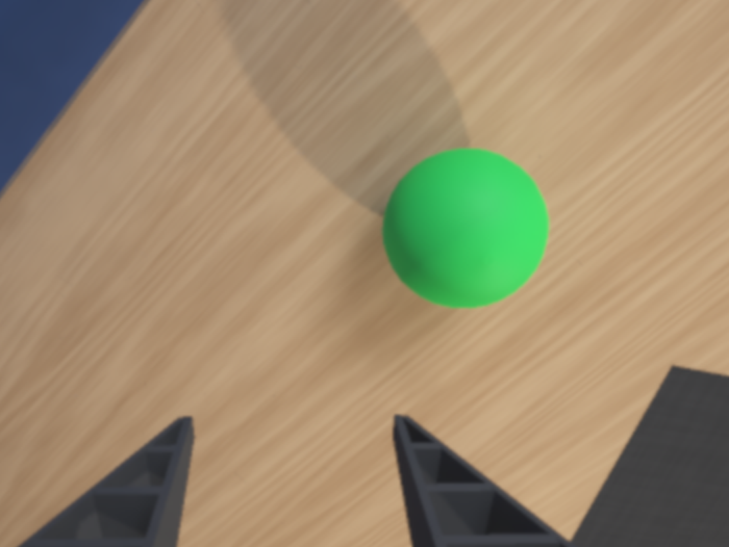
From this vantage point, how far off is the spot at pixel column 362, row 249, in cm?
23.9 centimeters
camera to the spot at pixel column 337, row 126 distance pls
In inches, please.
8.5 inches
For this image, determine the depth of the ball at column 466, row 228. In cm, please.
18.2 centimeters
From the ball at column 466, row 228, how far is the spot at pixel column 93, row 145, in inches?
5.5 inches
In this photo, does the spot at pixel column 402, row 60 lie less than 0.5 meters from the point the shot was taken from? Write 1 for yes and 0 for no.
1
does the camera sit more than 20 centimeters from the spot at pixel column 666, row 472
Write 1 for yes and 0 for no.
1
